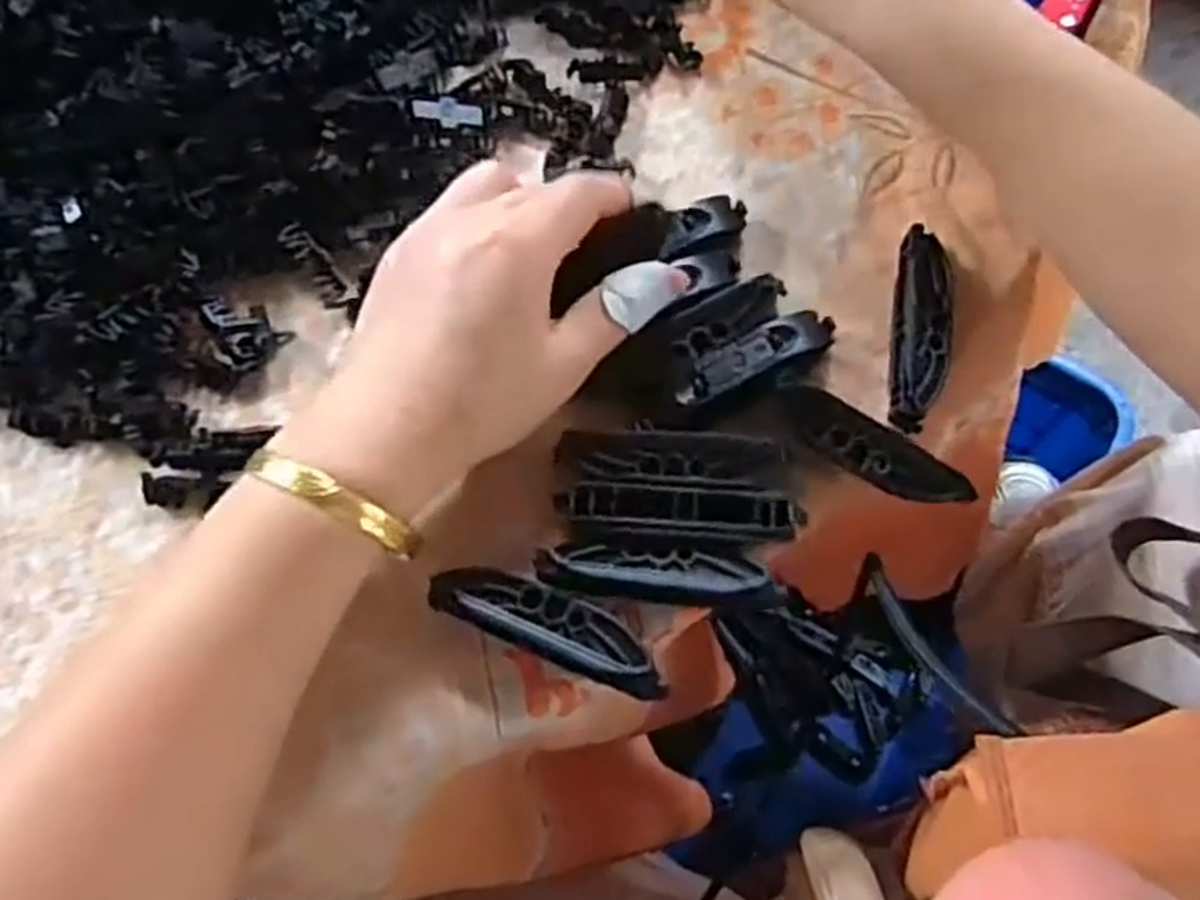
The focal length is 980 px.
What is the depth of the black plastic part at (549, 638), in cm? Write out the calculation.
Opposite edges: (430, 581), (664, 683)
Real span ≈ 8.2 cm
Span in the image = √((664 - 430)² + (683 - 581)²) = 255 px
Distance from the camera = focal length · real span / span in the image = 980 · 8.2 / 255 = 31.5 cm
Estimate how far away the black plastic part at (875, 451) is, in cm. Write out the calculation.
Opposite edges: (775, 394), (971, 503)
Real span ≈ 7.8 cm
Span in the image = √((971 - 775)² + (503 - 394)²) = 224 px
Distance from the camera = focal length · real span / span in the image = 980 · 7.8 / 224 = 34.1 cm
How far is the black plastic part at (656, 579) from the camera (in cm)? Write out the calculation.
Opposite edges: (536, 570), (774, 582)
Real span ≈ 7.6 cm
Span in the image = √((774 - 536)² + (582 - 570)²) = 238 px
Distance from the camera = focal length · real span / span in the image = 980 · 7.6 / 238 = 31.3 cm
